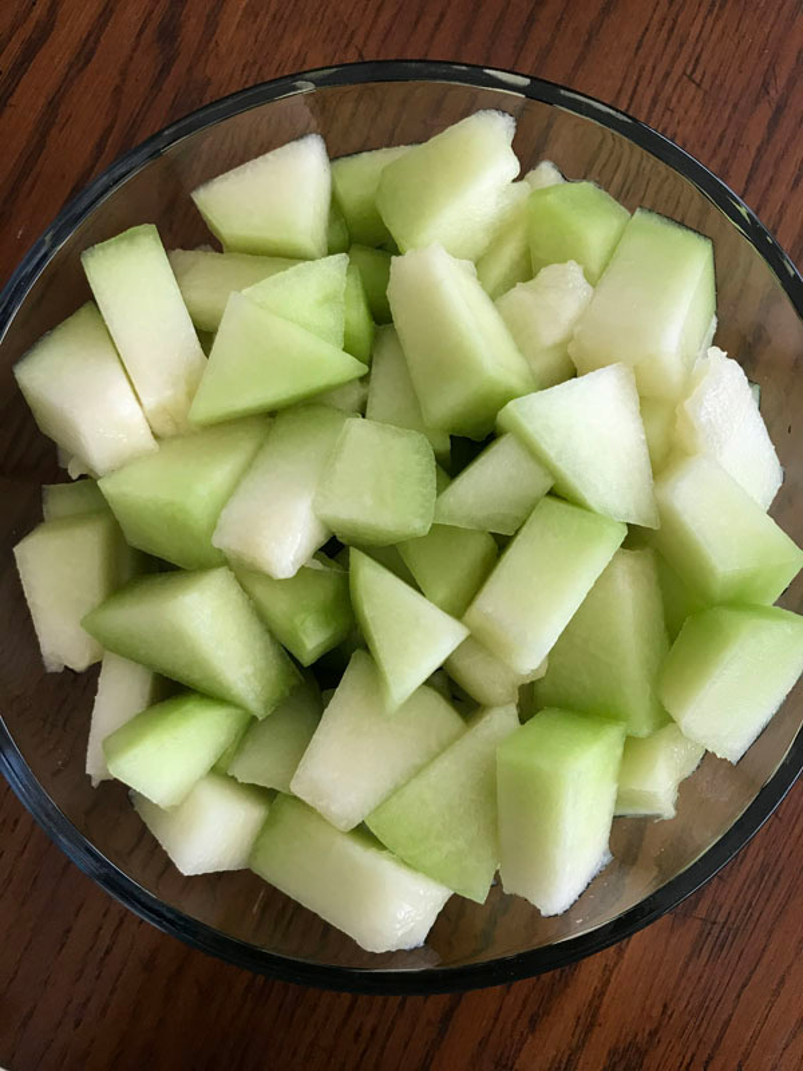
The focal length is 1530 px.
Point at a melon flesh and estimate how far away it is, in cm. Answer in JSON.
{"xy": [556, 806], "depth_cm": 35.0}
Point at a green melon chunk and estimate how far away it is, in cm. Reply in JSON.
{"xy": [198, 636], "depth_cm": 35.8}
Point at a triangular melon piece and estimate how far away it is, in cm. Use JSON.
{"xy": [265, 364], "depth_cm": 36.2}
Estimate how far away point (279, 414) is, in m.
0.38
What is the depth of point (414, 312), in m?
0.36
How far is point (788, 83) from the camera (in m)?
0.44
